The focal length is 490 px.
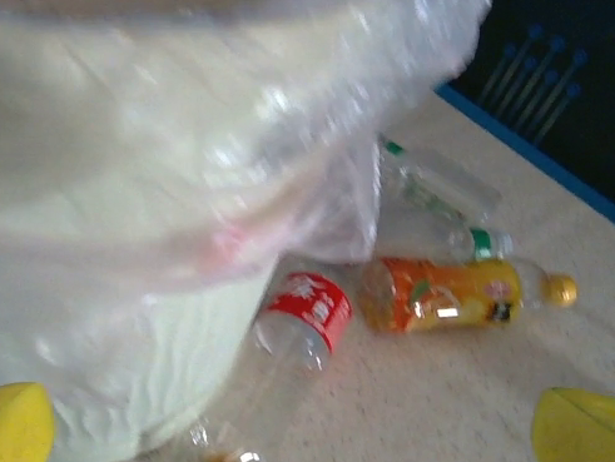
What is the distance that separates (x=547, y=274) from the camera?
526 mm

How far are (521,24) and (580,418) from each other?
2.480 ft

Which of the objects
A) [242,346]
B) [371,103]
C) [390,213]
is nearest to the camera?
[371,103]

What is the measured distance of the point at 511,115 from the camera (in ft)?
2.509

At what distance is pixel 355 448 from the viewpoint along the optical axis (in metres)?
0.354

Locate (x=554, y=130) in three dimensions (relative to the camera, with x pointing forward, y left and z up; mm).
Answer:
(725, -359, 146)

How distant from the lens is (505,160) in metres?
0.686

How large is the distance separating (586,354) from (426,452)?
213mm

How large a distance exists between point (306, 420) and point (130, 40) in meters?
0.321

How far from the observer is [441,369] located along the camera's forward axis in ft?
1.378

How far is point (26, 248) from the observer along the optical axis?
0.356ft

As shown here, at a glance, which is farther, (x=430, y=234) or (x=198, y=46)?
(x=430, y=234)

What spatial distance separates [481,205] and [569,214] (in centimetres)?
20.2

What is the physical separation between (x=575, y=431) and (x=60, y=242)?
0.110m

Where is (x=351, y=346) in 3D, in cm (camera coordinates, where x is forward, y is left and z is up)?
(41.4, -3.7, -9.7)

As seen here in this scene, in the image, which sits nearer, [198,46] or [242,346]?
[198,46]

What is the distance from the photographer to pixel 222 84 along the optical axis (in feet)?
0.333

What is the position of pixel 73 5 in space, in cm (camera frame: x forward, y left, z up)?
(30.3, 15.0, 14.5)

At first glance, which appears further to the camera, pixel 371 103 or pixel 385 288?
pixel 385 288

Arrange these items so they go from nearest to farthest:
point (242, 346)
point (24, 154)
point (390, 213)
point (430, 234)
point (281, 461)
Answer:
1. point (24, 154)
2. point (281, 461)
3. point (242, 346)
4. point (430, 234)
5. point (390, 213)

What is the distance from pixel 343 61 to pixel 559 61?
0.692 metres

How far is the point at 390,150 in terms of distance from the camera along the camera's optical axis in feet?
1.797

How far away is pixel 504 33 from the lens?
733 mm
